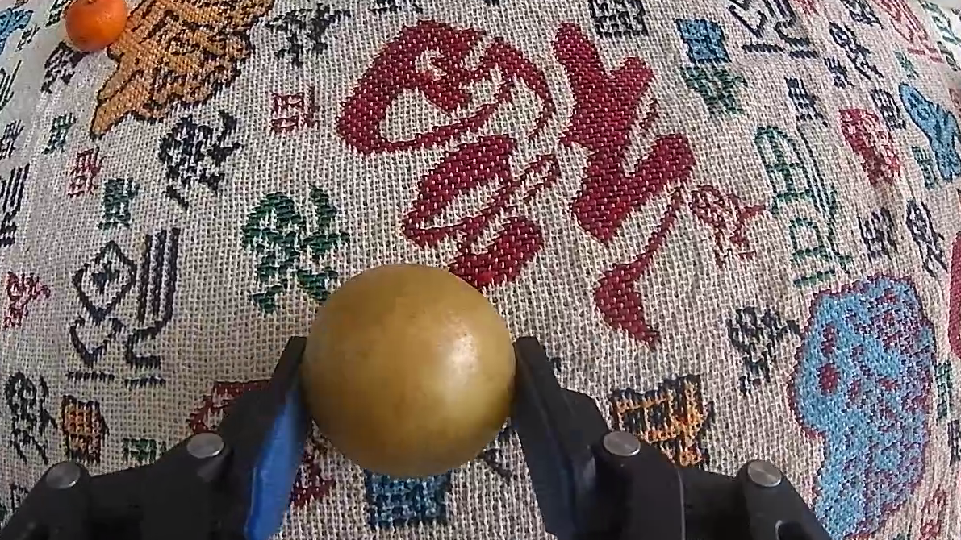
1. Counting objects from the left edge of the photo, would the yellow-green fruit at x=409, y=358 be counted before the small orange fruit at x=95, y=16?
No
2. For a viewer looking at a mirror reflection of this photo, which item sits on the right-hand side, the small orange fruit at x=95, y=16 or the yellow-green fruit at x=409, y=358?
The small orange fruit
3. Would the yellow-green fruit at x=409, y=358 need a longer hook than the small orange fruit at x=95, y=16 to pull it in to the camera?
No
